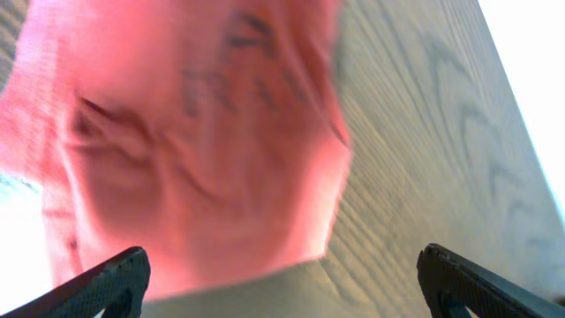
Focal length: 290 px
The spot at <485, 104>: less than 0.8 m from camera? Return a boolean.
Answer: True
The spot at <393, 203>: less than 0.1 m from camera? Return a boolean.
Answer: False
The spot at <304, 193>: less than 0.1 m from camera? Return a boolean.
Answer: False
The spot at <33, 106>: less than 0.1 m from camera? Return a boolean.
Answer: False
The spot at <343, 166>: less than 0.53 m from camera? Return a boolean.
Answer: True
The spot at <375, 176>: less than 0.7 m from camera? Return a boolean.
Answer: True
